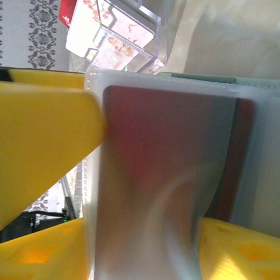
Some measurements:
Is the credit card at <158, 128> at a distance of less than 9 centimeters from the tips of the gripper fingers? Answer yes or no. Yes
